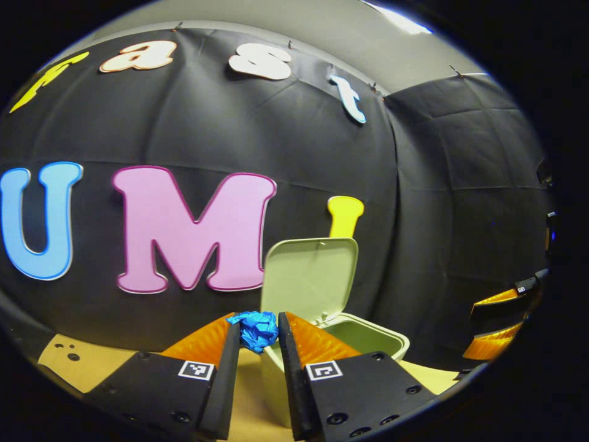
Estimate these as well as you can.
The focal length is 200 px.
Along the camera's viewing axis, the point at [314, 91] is 0.551 meters out.
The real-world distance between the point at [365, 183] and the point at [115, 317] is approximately 0.893 meters.
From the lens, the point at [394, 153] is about 0.824 meters away.
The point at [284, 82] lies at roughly 0.489 meters from the camera.
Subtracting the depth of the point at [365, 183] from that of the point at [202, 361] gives -0.616 meters.
